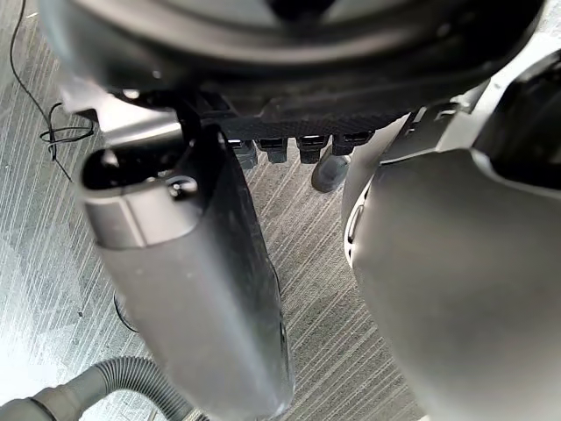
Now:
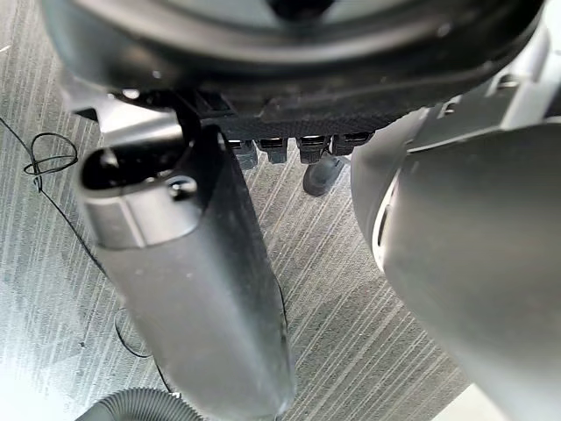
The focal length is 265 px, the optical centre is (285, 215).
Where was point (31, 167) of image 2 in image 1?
[47, 134]
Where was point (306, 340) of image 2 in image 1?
[298, 333]
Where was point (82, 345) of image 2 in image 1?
[80, 314]
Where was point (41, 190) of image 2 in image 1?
[55, 159]
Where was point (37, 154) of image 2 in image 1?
[54, 123]
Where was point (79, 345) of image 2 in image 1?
[77, 314]
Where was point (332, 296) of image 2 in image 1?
[328, 293]
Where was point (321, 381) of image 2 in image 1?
[308, 374]
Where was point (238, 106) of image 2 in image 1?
on the gripper
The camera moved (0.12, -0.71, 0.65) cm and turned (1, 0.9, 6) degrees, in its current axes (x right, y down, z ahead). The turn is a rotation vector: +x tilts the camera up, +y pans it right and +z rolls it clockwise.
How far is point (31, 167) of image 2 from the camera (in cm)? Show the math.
Match in image 1: (47, 134)
Lens distortion: small
With the camera's turn undone = (47, 134) rotated by (-1, -0.9, -6) degrees = (33, 164)
Disparity in y = 164 − 167 = -3 px, too small to triangulate
Depth by eye ≈ 76.9 cm
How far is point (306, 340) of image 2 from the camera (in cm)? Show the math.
Match in image 1: (298, 333)
Lens distortion: small
With the camera's turn undone = (298, 333) rotated by (-1, -0.9, -6) degrees = (307, 337)
Disparity in y = 337 − 340 = -3 px, too small to triangulate
Depth by eye ≈ 72.6 cm
